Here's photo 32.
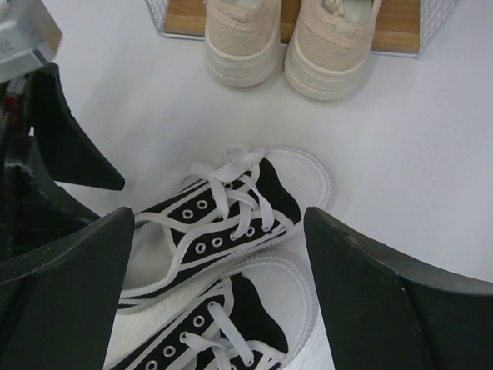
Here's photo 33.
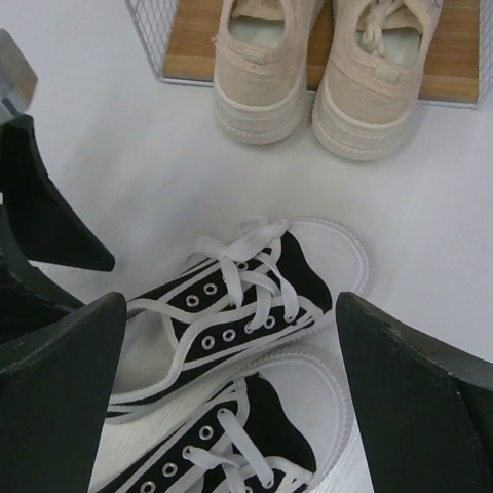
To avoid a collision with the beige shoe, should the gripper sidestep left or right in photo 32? left
